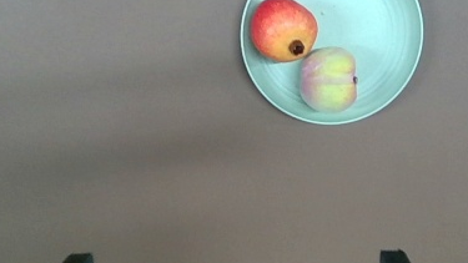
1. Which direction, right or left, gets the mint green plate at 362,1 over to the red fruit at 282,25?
left
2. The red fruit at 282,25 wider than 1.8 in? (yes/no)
yes
